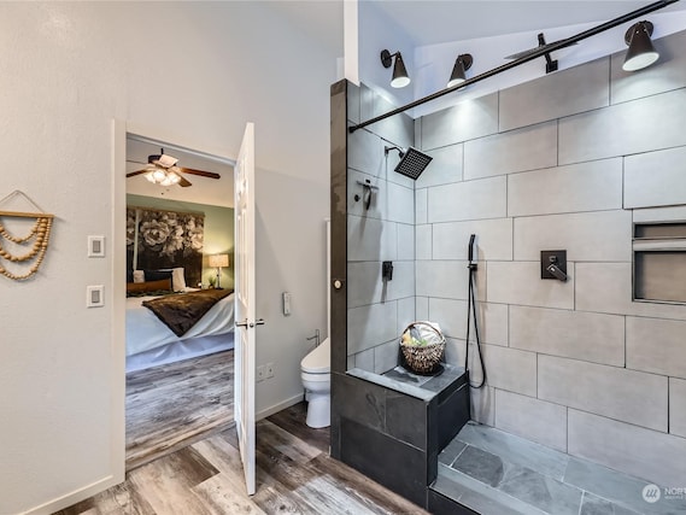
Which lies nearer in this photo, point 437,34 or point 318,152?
point 437,34

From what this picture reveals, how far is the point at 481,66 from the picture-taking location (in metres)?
2.12

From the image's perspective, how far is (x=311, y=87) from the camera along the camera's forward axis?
9.20 feet

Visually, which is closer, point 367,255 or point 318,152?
point 367,255

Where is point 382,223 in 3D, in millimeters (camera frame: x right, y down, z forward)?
(268, -226, 2093)

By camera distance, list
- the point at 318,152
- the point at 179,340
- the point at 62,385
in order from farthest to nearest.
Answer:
the point at 179,340 > the point at 318,152 > the point at 62,385

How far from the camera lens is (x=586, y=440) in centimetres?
168

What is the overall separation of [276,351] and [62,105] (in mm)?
2001

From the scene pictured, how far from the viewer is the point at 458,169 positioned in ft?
7.05

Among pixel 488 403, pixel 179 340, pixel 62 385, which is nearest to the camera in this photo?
pixel 62 385

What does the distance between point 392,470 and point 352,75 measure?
7.58ft

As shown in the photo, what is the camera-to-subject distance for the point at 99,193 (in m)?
1.69

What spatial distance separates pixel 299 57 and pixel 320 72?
0.24 m

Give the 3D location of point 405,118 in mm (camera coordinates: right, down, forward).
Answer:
(464, -1021, 2306)

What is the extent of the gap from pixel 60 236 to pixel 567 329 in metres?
2.72

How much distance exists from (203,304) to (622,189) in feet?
13.6

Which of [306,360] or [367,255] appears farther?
[306,360]

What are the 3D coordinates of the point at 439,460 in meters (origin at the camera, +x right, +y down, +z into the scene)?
(0.53, 1.10, 1.71)

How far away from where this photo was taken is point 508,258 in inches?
76.7

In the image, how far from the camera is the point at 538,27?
6.20ft

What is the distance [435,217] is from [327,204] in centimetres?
106

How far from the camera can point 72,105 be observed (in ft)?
5.27

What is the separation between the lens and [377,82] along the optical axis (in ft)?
6.92
